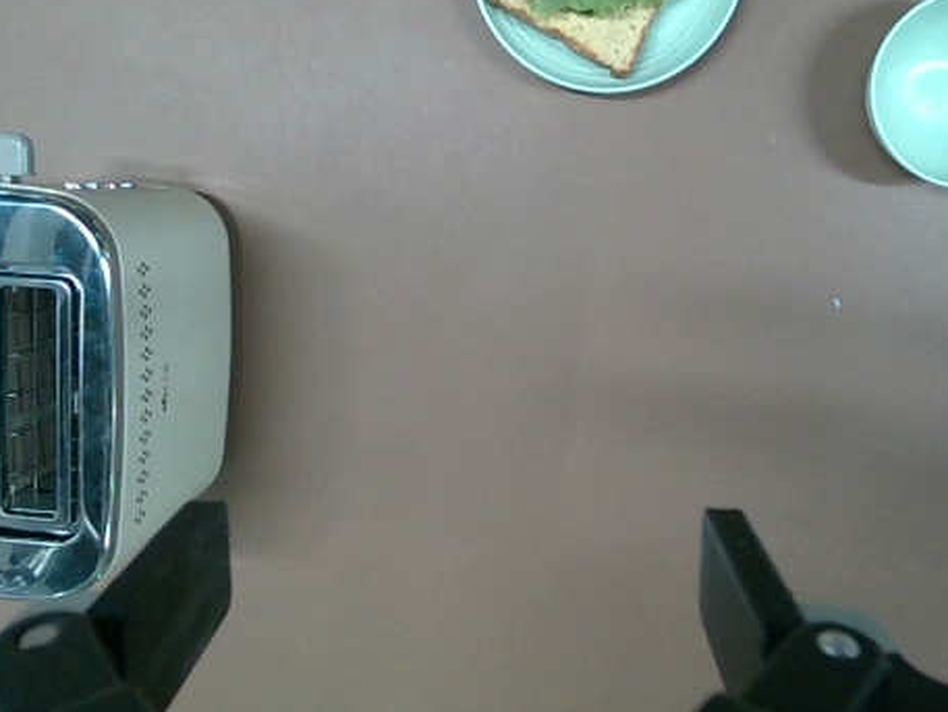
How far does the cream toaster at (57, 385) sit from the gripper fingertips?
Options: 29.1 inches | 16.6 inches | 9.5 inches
16.6 inches
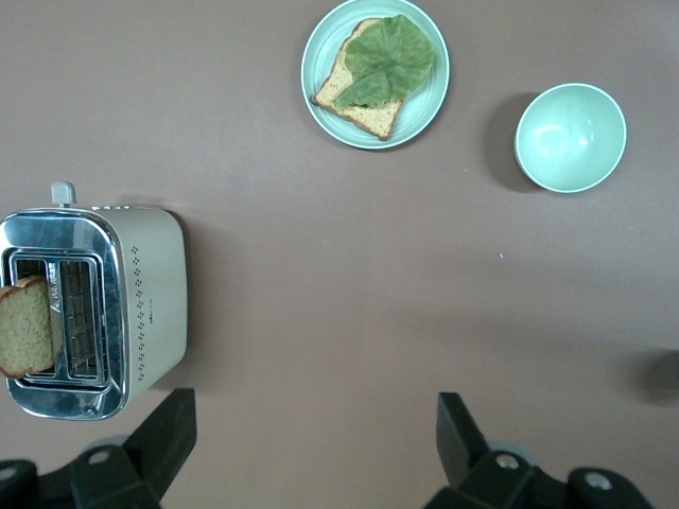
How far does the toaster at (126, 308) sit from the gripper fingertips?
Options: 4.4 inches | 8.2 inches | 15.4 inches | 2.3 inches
15.4 inches
